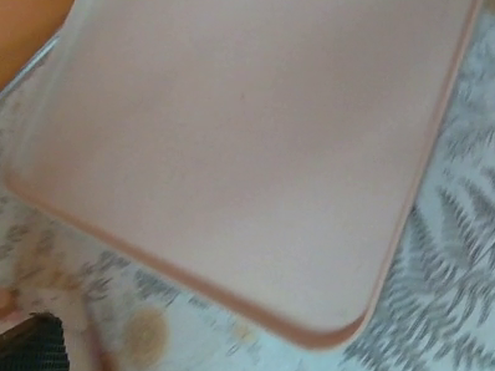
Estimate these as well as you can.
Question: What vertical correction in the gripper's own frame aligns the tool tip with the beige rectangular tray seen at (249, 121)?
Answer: Down 1.9 inches.

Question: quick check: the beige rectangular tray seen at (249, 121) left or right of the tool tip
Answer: Left.

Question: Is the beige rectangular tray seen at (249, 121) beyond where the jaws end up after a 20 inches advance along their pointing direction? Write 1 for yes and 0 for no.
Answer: 0

